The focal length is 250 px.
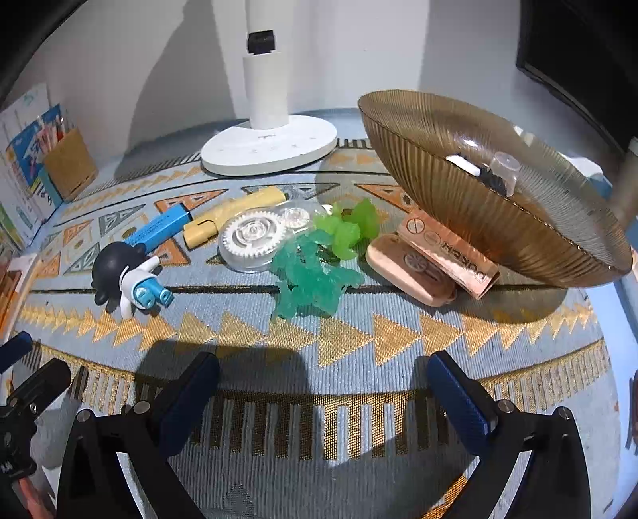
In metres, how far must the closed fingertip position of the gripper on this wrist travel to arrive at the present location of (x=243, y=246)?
0.08

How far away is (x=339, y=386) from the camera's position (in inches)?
4.19

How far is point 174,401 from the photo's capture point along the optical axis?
0.222ft

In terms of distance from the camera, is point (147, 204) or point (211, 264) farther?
point (147, 204)

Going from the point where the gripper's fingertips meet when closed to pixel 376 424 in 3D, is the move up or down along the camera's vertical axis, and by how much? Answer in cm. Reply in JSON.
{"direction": "down", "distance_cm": 2.6}

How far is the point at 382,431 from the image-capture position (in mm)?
93

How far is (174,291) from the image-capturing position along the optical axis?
0.14 meters

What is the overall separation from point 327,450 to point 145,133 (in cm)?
50.4

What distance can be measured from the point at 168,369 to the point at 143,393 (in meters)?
0.02

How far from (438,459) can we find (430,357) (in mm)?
51

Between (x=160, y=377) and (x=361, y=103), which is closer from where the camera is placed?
(x=160, y=377)

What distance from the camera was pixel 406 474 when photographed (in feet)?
0.26

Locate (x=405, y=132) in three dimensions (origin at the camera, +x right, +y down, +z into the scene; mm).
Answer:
(87, -155, 209)

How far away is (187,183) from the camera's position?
8.54 inches

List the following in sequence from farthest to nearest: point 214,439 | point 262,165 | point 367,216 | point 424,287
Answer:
point 262,165 > point 367,216 > point 424,287 > point 214,439

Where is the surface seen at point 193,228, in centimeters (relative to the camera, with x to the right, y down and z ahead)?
(-9.0, -3.9, 15.4)

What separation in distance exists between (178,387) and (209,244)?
0.369ft

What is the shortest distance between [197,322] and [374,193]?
0.17m

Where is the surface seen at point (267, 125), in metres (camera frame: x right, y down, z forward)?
(-0.065, -0.189, 0.248)

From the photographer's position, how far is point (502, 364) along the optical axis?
10.6cm

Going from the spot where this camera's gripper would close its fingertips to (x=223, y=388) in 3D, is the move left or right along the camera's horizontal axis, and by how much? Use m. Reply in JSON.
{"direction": "left", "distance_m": 0.049}

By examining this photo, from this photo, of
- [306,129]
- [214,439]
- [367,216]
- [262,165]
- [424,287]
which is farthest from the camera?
[306,129]

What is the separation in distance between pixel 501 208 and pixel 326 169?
173mm

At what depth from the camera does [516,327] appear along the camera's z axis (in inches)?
4.65

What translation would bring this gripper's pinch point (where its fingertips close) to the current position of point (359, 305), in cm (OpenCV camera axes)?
(2.0, -2.4, 0.2)

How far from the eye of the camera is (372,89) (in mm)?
266

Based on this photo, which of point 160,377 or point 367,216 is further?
point 367,216
